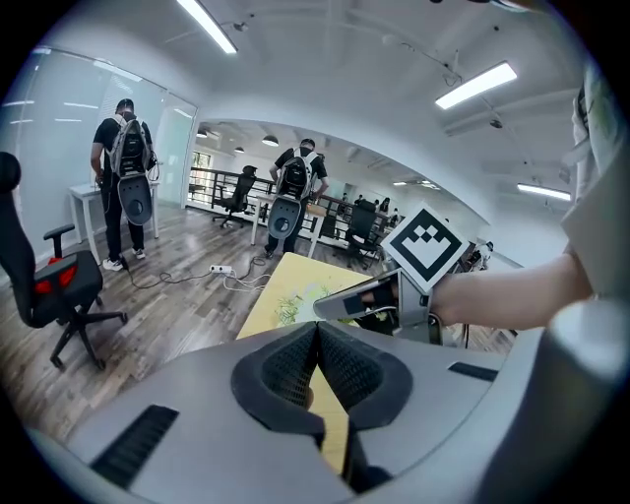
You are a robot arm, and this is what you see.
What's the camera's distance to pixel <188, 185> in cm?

284 centimeters

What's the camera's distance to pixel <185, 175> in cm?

262 centimeters

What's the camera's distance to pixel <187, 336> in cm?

79 centimeters

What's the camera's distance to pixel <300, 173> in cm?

152 centimeters

